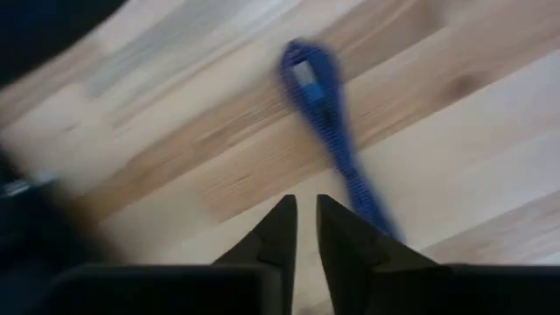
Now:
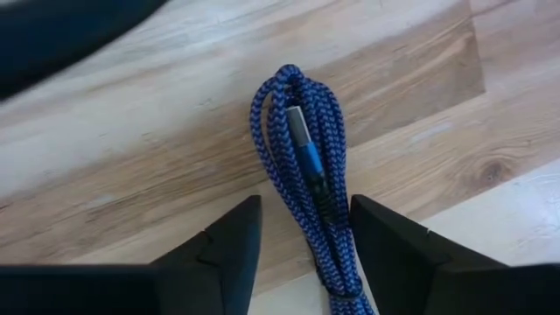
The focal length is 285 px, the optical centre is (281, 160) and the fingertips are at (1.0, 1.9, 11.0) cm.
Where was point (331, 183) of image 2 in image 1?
[329, 104]
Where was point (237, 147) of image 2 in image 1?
[273, 93]
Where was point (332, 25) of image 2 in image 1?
[318, 7]
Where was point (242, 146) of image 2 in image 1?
[276, 92]
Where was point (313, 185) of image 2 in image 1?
[317, 107]
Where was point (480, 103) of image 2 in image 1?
[443, 35]
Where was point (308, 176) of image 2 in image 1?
[313, 102]
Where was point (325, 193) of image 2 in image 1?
[325, 111]
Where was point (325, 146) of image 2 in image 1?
[323, 83]
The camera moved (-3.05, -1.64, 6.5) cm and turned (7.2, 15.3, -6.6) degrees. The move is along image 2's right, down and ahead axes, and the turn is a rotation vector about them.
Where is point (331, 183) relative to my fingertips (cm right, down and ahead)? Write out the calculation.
In image 1: (329, 104)
Lens distortion: small
Without the rotation = (329, 104) rotated by (-7.2, -15.3, 6.6) degrees = (256, 142)
Parallax in x = 256 - 331 = -75 px
Pixels from centre = 256 - 281 = -25 px
Depth = (focal length * move right - pixels from centre * move ahead) / parallax = (285 * (-3.05) - (-25) * 6.5) / (-75) = (-869.25 - (-162.5)) / (-75) = -706.75 / (-75) = 9.4 cm
Right of the camera = (x - centre x) * depth / focal length = (331 - 281) * 9.4 / 285 = 1.6 cm
Down from the camera = (y - centre y) * depth / focal length = (183 - 160) * 9.4 / 285 = 0.8 cm
From the fingertips = (right, down, depth) - fingertips = (1.6, 0.8, 9.4) - (1.0, 1.9, 11.0) = (0.6, -1.1, -1.6) cm
Would the fingertips close on that exact spot? maybe
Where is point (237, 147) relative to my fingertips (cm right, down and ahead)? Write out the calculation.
In image 1: (273, 93)
Lens distortion: small
Without the rotation = (273, 93) rotated by (-7.2, -15.3, 6.6) degrees = (202, 123)
Parallax in x = 202 - 237 = -35 px
Pixels from centre = 202 - 281 = -79 px
Depth = (focal length * move right - pixels from centre * move ahead) / parallax = (285 * (-3.05) - (-79) * 6.5) / (-35) = (-869.25 - (-513.5)) / (-35) = -355.75 / (-35) = 10.2 cm
Right of the camera = (x - centre x) * depth / focal length = (237 - 281) * 10.2 / 285 = -1.6 cm
Down from the camera = (y - centre y) * depth / focal length = (147 - 160) * 10.2 / 285 = -0.5 cm
From the fingertips = (right, down, depth) - fingertips = (-1.6, -0.5, 10.2) - (1.0, 1.9, 11.0) = (-2.6, -2.4, -0.8) cm
Would the fingertips close on that exact spot? no
